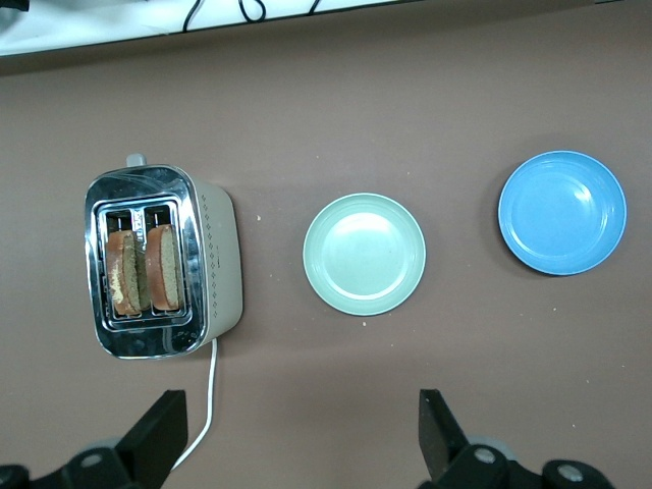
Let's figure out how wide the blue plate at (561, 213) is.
19.7 cm

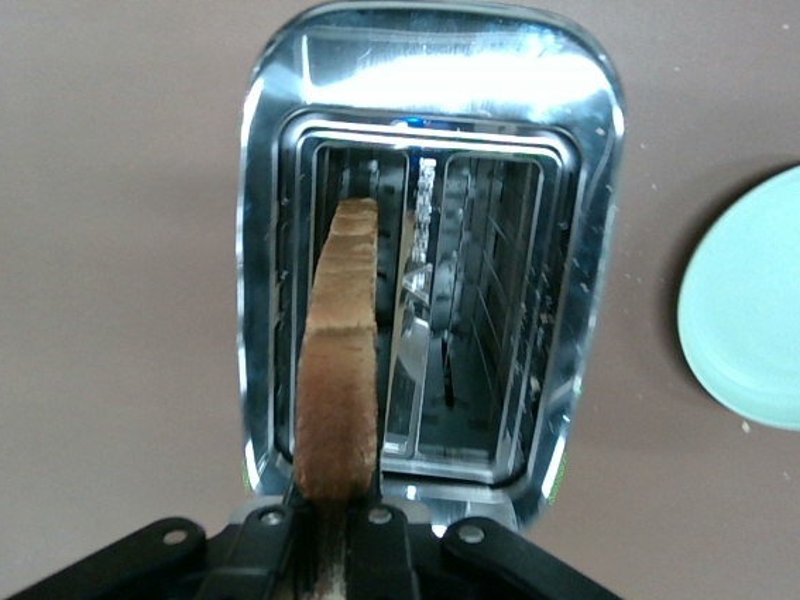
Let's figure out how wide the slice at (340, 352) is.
1.8 cm

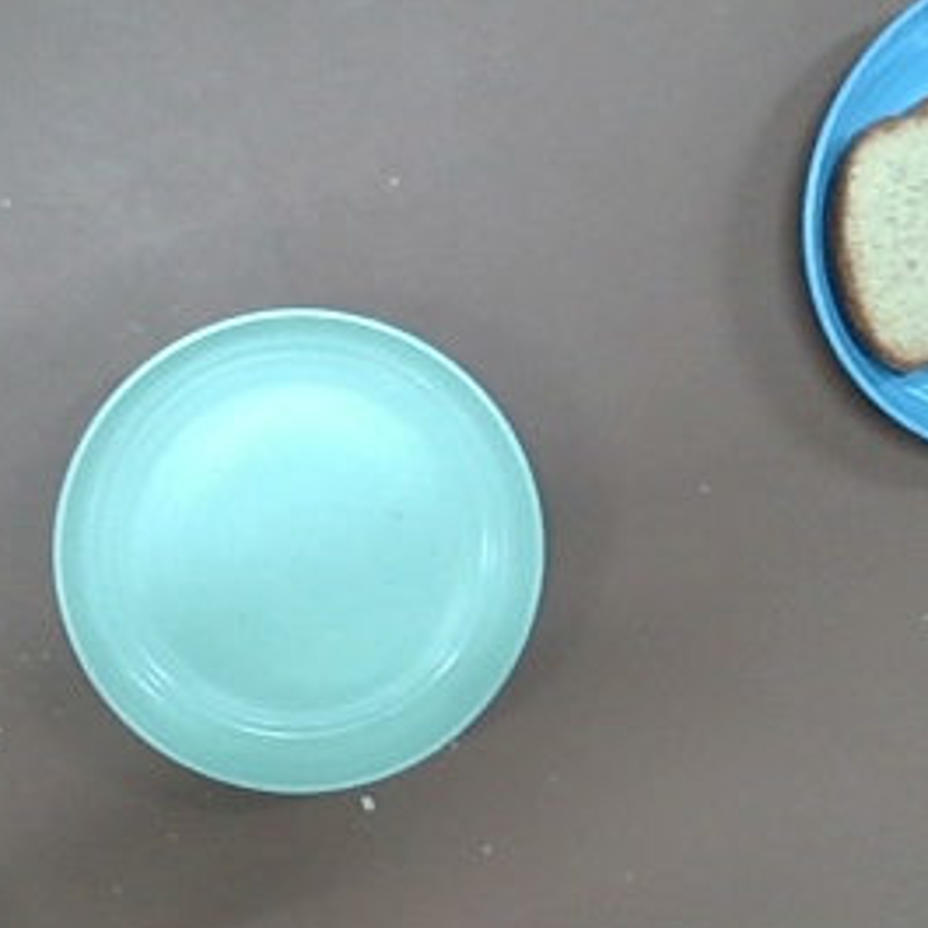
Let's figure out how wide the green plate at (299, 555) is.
20.0 cm

